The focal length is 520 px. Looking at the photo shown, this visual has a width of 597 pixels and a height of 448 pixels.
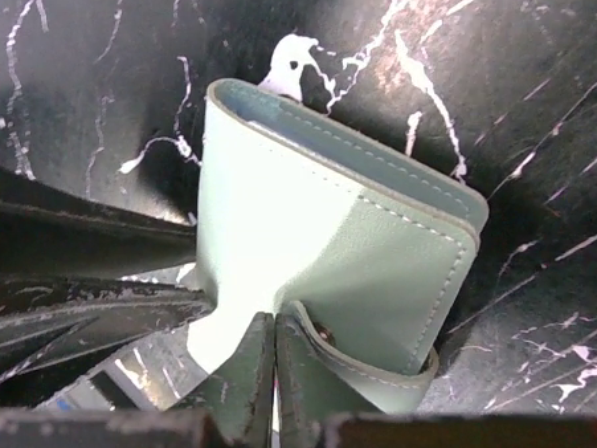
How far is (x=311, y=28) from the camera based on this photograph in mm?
124

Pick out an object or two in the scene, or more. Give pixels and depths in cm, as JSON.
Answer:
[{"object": "card holder", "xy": [319, 247], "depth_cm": 12.3}]

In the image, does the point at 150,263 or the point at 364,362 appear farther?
the point at 150,263

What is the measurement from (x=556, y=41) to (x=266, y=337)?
84 millimetres

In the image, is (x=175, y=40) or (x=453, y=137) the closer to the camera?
(x=453, y=137)

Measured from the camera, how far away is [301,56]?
0.128m

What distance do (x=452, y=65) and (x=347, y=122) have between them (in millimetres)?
29

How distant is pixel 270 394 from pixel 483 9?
8.2cm

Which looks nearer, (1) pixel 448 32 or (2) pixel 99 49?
(1) pixel 448 32

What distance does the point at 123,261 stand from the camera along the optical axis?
170 millimetres

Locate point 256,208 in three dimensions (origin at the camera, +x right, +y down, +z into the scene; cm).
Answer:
(-1.1, -0.4, 13.1)

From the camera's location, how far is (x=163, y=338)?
0.224 meters

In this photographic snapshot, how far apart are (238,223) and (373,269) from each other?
1.58 inches

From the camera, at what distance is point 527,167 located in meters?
0.107

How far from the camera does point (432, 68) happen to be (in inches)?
4.36

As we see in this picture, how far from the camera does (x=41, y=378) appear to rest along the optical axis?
0.531 feet

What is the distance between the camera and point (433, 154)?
0.386ft

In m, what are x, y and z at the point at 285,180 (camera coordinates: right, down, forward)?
(-0.003, -0.010, 0.121)
